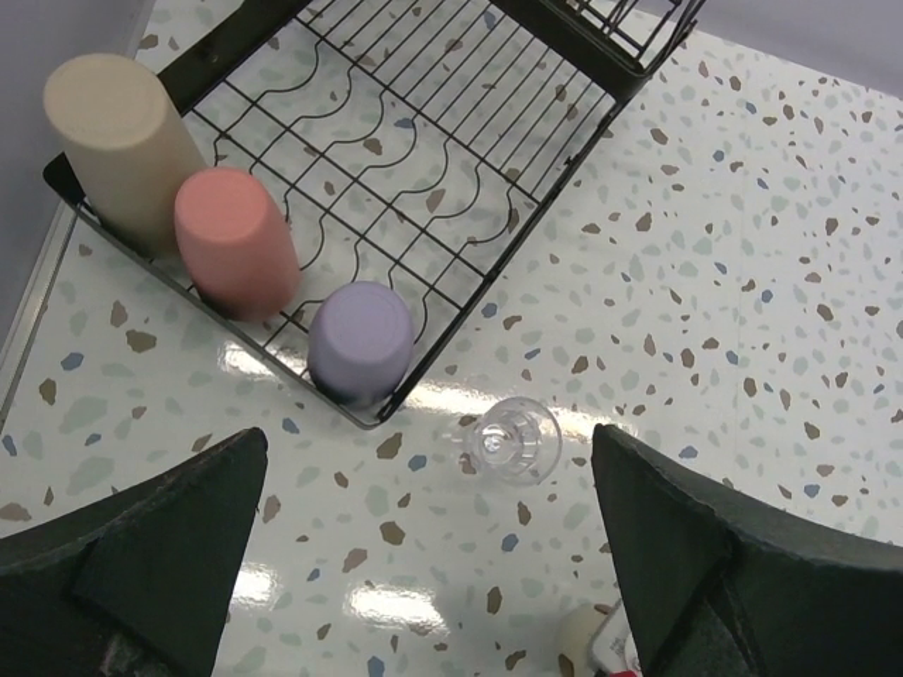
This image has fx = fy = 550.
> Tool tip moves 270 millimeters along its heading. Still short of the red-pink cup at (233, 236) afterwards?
No.
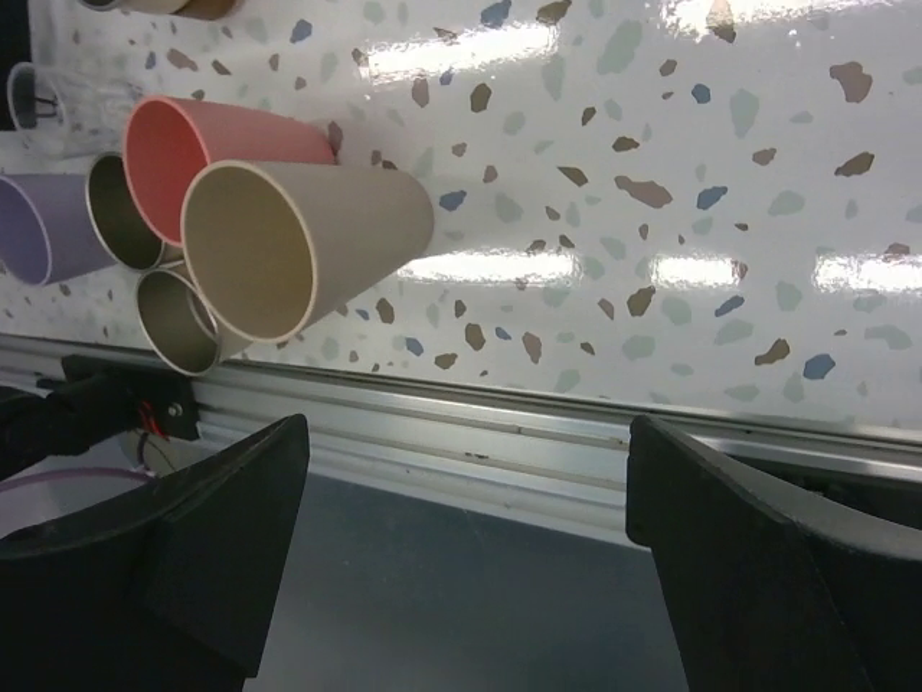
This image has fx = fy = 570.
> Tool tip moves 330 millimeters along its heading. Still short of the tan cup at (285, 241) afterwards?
No.
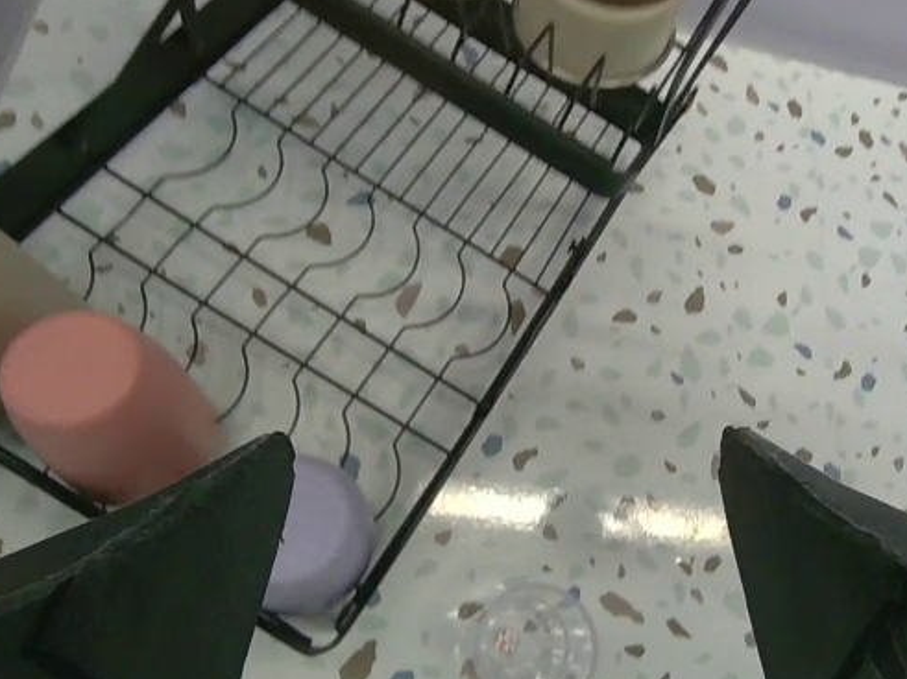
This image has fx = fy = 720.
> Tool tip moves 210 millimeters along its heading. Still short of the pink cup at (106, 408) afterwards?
No.
